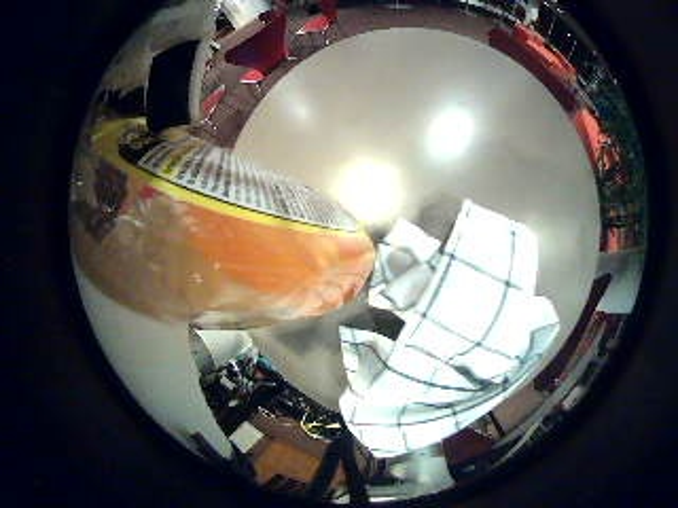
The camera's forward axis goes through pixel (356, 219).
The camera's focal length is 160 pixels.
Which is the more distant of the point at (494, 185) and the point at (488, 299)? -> The point at (494, 185) is deeper.
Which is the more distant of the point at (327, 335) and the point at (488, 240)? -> The point at (327, 335) is deeper.
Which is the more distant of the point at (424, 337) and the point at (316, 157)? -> The point at (316, 157) is deeper.
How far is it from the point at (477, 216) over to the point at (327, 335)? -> Straight line: 9.5 inches.
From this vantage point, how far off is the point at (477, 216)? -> Around 5.9 inches.
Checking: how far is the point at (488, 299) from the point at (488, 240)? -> About 2.2 inches apart.
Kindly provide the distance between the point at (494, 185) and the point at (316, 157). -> That's roughly 10.6 inches.
